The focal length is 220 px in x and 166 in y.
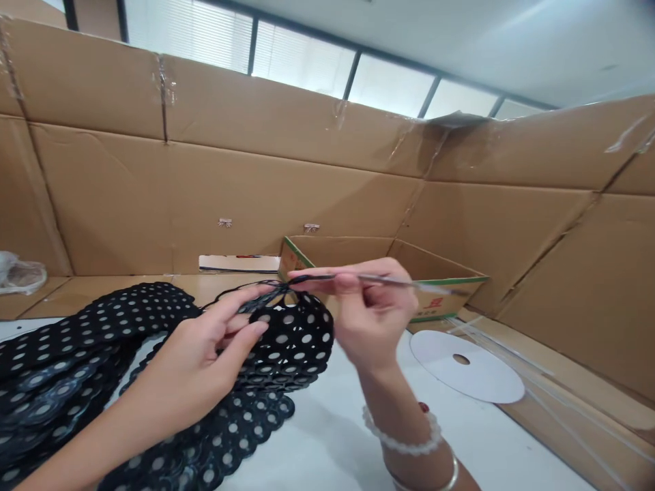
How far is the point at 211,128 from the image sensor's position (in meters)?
0.40

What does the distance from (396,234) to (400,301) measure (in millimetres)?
667

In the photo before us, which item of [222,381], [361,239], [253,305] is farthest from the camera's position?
[361,239]

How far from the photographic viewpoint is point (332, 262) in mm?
741

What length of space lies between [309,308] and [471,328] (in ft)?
1.97

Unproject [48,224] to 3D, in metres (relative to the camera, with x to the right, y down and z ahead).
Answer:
(-0.594, -0.058, 0.348)

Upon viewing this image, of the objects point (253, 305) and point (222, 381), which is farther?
point (253, 305)

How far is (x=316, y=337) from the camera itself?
0.21 metres

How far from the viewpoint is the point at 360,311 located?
0.555 feet

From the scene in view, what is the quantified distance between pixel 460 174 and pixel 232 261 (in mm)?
728

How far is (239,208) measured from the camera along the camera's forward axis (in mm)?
525

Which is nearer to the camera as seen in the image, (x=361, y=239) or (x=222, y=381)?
(x=222, y=381)

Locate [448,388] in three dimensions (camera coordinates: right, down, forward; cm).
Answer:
(19.9, 32.5, 44.0)

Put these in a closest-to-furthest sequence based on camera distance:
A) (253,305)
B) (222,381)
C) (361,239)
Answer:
1. (222,381)
2. (253,305)
3. (361,239)

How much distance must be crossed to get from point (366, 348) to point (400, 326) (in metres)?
0.03

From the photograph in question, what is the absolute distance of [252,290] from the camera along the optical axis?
173 millimetres

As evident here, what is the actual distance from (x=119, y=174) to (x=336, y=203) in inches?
21.05

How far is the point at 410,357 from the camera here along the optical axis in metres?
0.49

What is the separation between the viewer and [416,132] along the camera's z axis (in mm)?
616

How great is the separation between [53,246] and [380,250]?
35.12 inches

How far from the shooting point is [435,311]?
609 mm

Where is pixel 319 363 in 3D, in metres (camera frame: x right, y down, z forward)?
(-0.010, 0.151, 0.217)
